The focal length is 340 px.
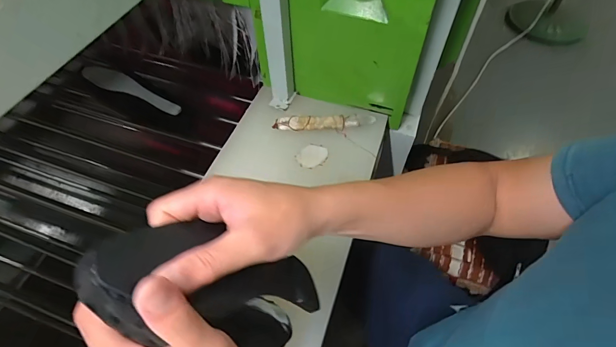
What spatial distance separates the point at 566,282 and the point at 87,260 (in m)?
0.33

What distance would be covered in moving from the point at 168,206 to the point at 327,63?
1.394 feet

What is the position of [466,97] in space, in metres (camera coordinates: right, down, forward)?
(0.760, -0.364, 1.621)

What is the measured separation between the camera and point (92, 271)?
20.3cm

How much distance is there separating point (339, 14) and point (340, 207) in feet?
1.02

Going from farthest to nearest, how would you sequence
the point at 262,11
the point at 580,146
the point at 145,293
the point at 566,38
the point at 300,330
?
1. the point at 566,38
2. the point at 262,11
3. the point at 300,330
4. the point at 580,146
5. the point at 145,293

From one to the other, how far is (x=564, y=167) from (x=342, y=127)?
12.37 inches

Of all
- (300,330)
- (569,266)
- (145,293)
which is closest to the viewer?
(145,293)

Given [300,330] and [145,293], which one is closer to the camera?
[145,293]

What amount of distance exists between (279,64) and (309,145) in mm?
140

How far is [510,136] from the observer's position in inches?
74.70

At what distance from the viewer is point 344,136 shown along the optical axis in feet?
1.80

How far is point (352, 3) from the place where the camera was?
45.8 cm

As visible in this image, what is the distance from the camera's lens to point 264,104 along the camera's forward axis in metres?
0.61

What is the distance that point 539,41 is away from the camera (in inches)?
71.39

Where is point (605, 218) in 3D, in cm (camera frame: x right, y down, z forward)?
(22.9, 3.5, 26.3)

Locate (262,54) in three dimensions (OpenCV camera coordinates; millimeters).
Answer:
(-75, -199, 567)

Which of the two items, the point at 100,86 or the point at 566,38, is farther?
the point at 566,38

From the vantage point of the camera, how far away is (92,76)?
2.056 ft

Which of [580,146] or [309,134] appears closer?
[580,146]

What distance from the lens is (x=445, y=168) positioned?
0.39 m

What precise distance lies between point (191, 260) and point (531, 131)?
220.5 cm

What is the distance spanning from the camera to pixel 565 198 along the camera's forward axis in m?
0.31
